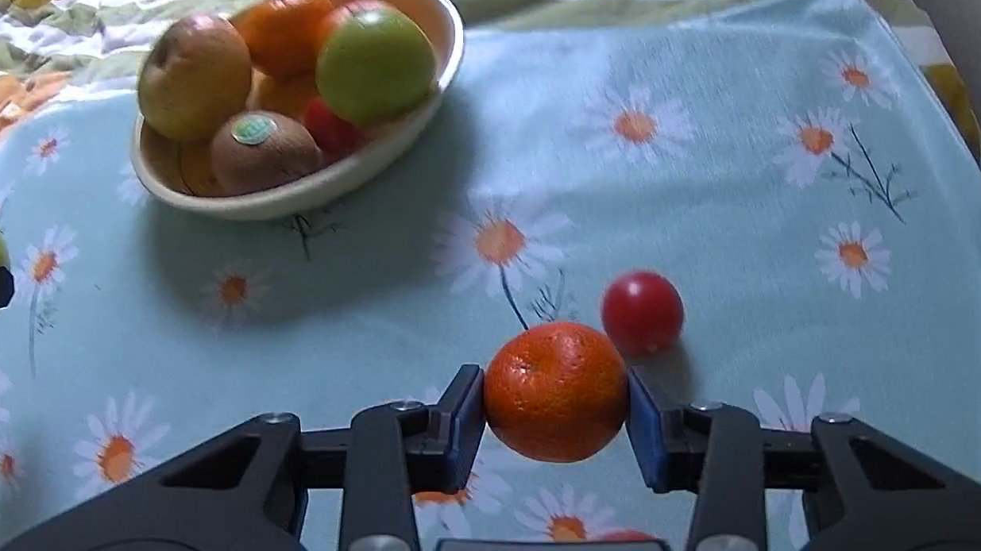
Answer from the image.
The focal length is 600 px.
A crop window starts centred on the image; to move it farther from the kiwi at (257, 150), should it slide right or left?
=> Right
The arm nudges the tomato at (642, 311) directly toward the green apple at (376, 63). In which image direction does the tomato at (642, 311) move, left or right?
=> Left
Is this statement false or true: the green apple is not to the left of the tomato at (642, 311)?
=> False
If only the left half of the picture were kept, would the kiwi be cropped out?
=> No
